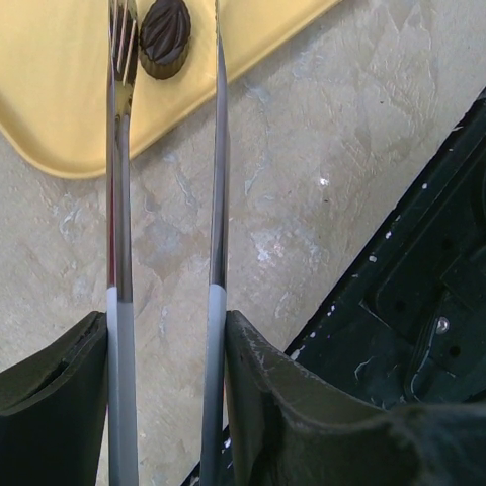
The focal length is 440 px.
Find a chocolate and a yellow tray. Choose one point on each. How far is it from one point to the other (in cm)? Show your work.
Chocolate: pixel (164, 30), depth ≈ 18.9 cm
Yellow tray: pixel (21, 48), depth ≈ 20.3 cm
Difference across the image ≈ 6.8 cm
Depth difference = 20.3 - 18.9 = 1.4 cm
Straight-line distance = √(difference across the image² + depth difference²) = √(6.8² + 1.4²) = 6.9 cm
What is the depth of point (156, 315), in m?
0.221
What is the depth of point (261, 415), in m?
0.071
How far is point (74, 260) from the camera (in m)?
0.214
